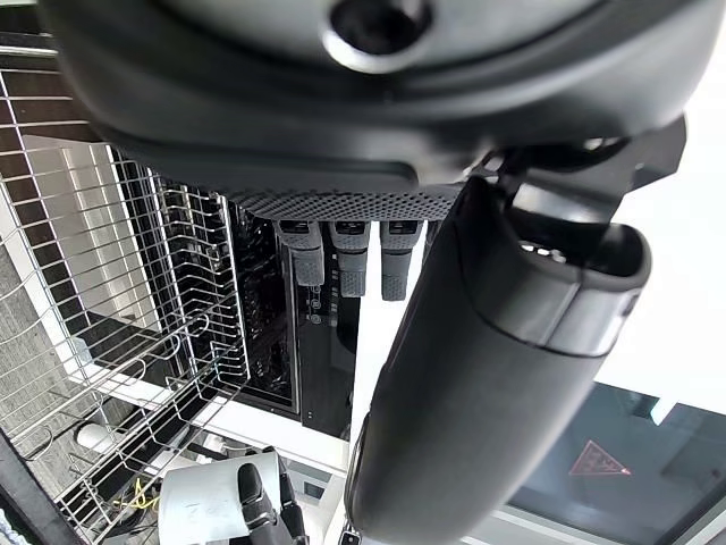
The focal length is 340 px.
1. If I'm looking through this camera, how far away is the point at (465, 371), in mm? Roughly is fine.
69 mm
2. Give the range difference of the point at (208, 334) relative to the point at (556, 231). Use mm. Roughly is fine.
533 mm
3. The point at (170, 158) is how far from the camera, in mm? Roughly is fine.
62 mm
4. How far into the scene is the point at (186, 319), counting from the camera, in mm? Roughly is fine.
580 mm
5. What's the z-distance of the point at (453, 483) from the camera, in mm? Roughly is fine.
81 mm
6. Please report the distance between the lens and the point at (379, 348). Use mm. Roughly is fine.
456 mm
7. Can you measure the point at (465, 371) to the point at (170, 158), in mm? Roughly is fine.
68 mm
